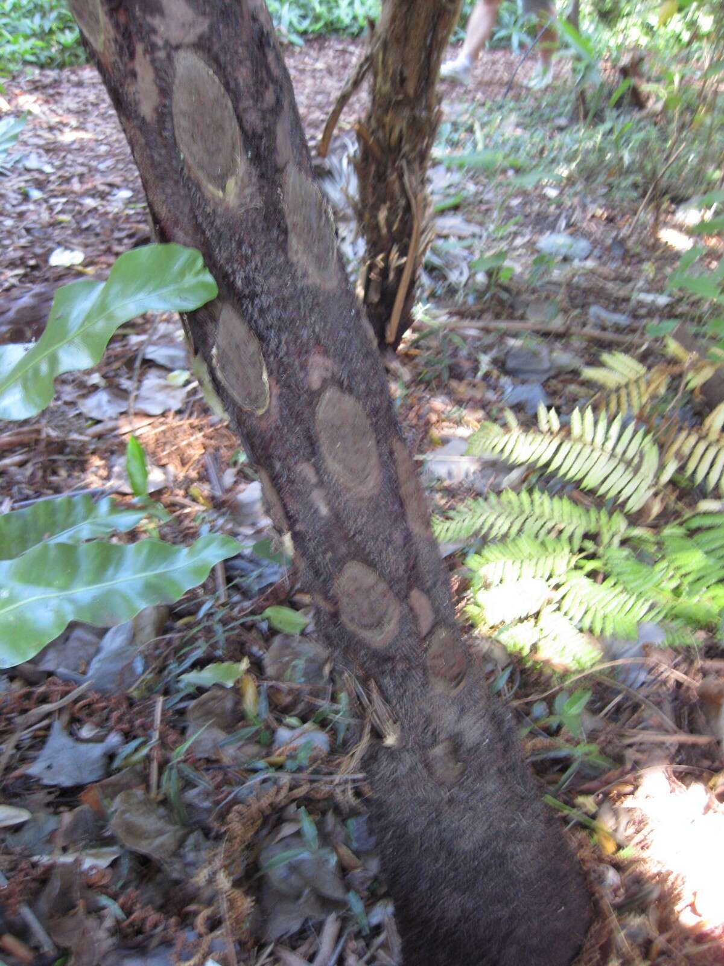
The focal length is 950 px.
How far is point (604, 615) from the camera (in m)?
1.055
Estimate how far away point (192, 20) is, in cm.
62.1
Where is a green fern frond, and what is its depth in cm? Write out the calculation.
Position in the image: (529, 519)
Edge pixels: (434, 517), (627, 521)
Size in pixels = sqrt((627 - 434)^2 + (521 - 517)^2) = 193 px
Physical size: about 23.4 cm
Depth = focal length * physical size / size in pixels = 950 * 23.4 / 193 = 115.2 cm
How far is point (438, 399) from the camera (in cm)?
141.9
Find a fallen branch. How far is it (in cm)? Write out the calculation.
Position in the image: (543, 329)
Edge pixels: (440, 323), (649, 341)
Size in pixels = sqrt((649 - 440)^2 + (341 - 323)^2) = 210 px
Physical size: about 33.4 cm
Depth = focal length * physical size / size in pixels = 950 * 33.4 / 210 = 151.1 cm
